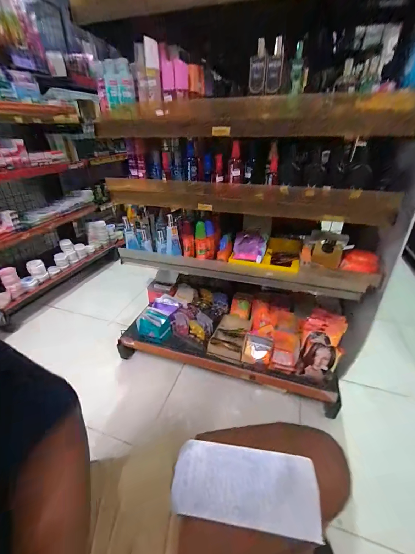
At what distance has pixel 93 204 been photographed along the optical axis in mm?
1825

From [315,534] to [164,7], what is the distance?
101.7 cm

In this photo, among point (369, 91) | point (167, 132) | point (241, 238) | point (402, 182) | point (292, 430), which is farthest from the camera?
point (241, 238)

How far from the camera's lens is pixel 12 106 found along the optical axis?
1.37m

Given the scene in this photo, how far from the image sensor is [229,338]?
98.4 cm

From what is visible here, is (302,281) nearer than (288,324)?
Yes

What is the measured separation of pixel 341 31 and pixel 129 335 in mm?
1256

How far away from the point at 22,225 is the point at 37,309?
538 mm

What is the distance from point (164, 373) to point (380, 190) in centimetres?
104.8

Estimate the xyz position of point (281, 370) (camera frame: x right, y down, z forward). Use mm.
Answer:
(272, 340, 890)

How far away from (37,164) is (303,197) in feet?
5.32

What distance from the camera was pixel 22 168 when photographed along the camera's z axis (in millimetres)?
1474

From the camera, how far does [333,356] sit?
81.0cm

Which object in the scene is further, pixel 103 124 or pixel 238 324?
pixel 238 324

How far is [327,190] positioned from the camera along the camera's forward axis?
25.69 inches

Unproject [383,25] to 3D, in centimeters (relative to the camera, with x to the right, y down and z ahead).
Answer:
(50.0, -71.6, 69.3)

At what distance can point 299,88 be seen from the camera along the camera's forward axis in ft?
1.97

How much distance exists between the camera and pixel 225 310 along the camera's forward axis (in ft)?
3.80

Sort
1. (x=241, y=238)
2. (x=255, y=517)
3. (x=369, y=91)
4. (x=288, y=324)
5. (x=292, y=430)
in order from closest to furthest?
(x=255, y=517), (x=292, y=430), (x=369, y=91), (x=241, y=238), (x=288, y=324)

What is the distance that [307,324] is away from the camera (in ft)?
2.97

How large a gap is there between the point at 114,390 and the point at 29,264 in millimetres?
977

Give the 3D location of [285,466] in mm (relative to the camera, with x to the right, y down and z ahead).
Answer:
(94, 229, 296)

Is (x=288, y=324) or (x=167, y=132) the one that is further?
(x=288, y=324)
